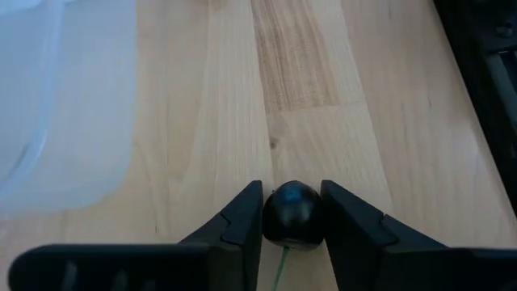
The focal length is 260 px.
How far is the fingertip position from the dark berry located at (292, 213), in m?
approx. 0.020 meters
